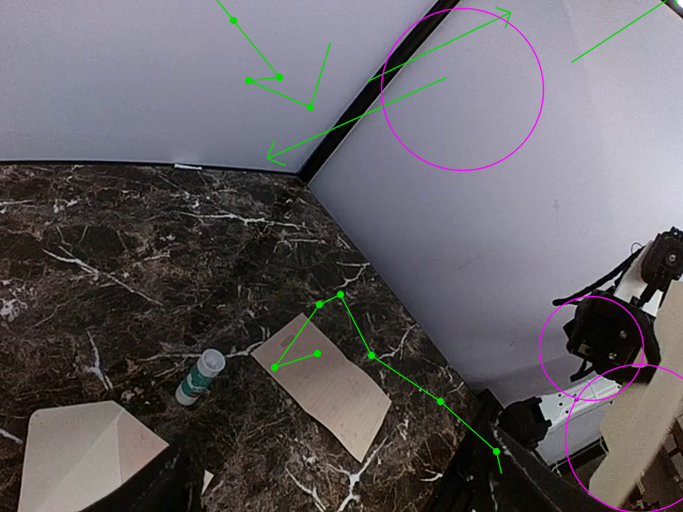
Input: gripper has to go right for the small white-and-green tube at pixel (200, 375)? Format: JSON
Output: {"result": false}
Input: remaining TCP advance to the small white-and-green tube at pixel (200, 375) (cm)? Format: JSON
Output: {"result_cm": 17.9}
